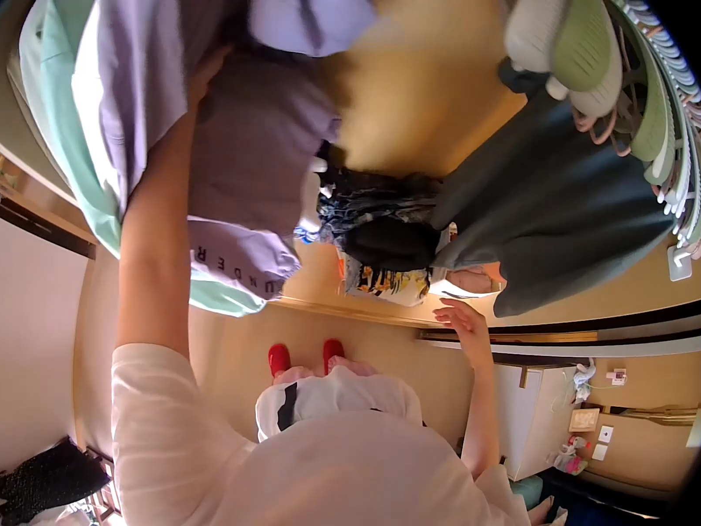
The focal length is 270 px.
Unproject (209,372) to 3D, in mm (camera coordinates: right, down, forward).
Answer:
(-661, 525, 1089)

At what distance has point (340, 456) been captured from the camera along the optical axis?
23.0 centimetres

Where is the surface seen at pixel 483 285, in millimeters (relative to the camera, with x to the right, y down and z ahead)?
(462, 73, 853)

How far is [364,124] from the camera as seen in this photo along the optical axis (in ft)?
2.51

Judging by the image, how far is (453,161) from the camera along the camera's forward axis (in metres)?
0.82

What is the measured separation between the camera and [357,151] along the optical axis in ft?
2.87

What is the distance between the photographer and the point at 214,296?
454 millimetres

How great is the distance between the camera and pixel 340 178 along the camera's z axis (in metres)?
0.91

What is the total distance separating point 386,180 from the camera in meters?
0.97

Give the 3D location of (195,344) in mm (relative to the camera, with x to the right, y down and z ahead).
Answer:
(-739, 392, 1108)

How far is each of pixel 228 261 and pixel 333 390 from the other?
0.30m

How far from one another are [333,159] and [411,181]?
29.4 cm

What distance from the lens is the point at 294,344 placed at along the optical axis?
1397mm

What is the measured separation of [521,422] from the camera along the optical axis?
2.993 feet
